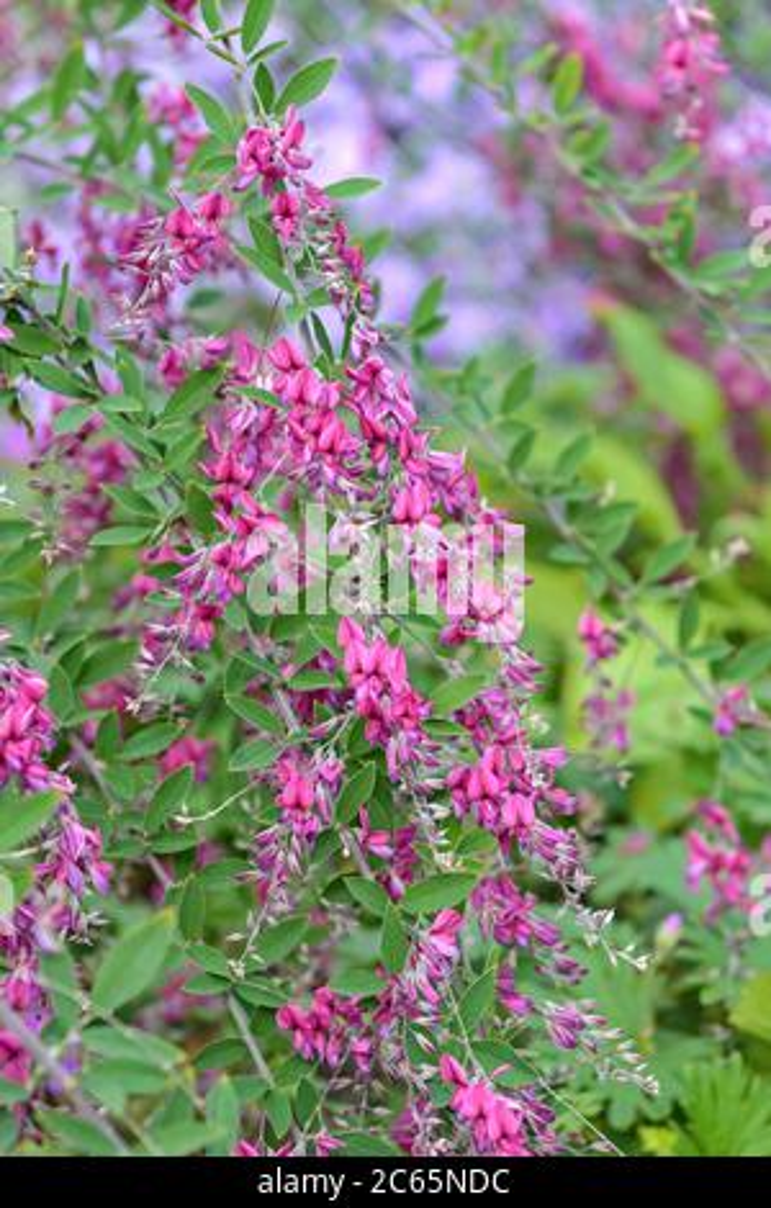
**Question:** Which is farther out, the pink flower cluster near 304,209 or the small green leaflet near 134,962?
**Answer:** The pink flower cluster

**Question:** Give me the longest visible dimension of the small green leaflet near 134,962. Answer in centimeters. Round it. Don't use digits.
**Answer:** Three centimetres

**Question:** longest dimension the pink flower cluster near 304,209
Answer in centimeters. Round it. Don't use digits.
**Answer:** Seven centimetres

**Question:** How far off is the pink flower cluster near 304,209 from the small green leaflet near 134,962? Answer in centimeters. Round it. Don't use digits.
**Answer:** Twenty-five centimetres

